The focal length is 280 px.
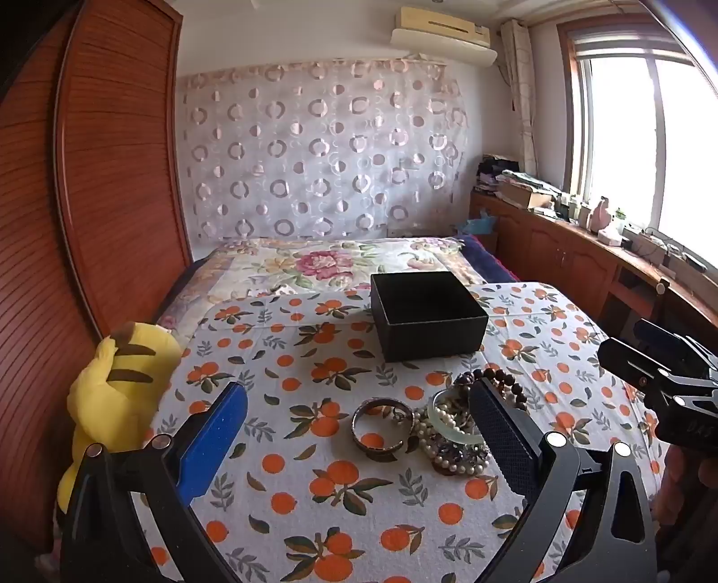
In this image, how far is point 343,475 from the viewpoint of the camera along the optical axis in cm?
20.3

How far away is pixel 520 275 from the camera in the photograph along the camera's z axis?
1664mm

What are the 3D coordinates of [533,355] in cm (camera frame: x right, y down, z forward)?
(23.9, 6.9, 32.1)

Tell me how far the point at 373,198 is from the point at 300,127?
815 mm

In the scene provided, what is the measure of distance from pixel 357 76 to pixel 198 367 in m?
2.187

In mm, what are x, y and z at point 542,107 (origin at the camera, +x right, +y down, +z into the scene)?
(1439, -1550, 1377)

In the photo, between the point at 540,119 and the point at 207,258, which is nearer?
the point at 207,258

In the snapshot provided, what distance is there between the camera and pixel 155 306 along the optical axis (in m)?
0.879

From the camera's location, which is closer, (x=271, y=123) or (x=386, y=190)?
(x=271, y=123)

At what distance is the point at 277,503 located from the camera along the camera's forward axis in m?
0.176

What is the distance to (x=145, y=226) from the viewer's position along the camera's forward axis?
2.628ft

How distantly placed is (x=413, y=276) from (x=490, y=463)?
277mm

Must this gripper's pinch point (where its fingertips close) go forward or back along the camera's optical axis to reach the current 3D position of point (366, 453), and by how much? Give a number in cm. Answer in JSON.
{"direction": "forward", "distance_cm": 9.1}

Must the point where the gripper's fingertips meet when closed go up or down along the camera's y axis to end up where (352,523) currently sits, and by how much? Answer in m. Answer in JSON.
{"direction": "down", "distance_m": 0.134}

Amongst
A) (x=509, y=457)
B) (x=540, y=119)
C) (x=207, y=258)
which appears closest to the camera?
(x=509, y=457)

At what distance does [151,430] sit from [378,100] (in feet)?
7.379

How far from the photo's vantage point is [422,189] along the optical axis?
205.5cm

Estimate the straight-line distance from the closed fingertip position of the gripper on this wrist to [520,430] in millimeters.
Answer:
80

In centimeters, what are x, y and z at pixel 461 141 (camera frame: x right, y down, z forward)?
(85.0, -134.7, 187.5)

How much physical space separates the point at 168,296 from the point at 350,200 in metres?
1.553

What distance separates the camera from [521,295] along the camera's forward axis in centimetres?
45.8

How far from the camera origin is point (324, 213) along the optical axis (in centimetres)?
208.9

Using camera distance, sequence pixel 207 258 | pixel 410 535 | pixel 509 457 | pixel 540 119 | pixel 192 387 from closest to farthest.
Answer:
1. pixel 509 457
2. pixel 410 535
3. pixel 192 387
4. pixel 207 258
5. pixel 540 119

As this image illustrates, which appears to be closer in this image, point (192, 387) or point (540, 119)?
point (192, 387)

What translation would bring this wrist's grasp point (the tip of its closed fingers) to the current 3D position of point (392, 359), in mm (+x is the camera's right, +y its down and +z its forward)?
(40, 30, 191)

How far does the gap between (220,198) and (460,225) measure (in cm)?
188.6

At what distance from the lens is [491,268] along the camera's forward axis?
47.30 inches
